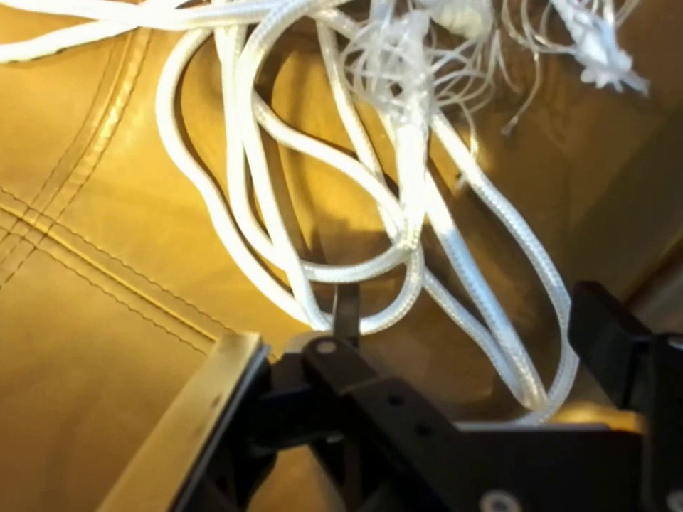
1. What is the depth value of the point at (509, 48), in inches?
I'd say 6.4 in.
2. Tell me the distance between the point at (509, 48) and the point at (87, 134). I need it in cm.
15.8 cm
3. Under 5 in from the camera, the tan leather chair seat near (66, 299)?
No.
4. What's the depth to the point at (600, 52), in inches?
6.1 in.
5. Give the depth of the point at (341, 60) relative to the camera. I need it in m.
The depth is 0.175 m.
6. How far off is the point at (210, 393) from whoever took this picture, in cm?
10.4 cm or so.
